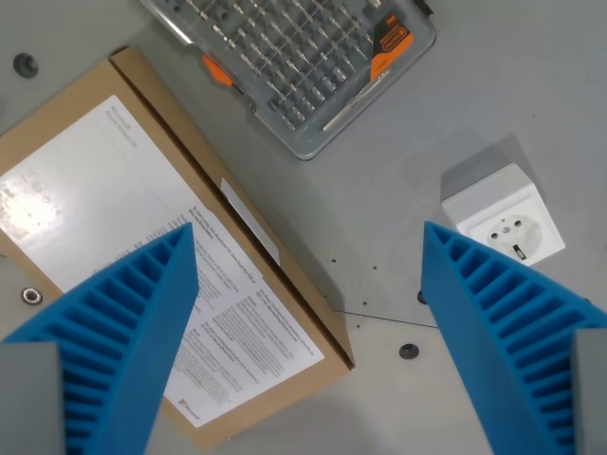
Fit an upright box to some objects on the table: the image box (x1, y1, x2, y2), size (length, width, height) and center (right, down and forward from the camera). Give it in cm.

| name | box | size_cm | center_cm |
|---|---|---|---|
| white power socket | [442, 163, 564, 265] | [6.3, 6.1, 5.2] | [15.2, -0.5, 44.5] |

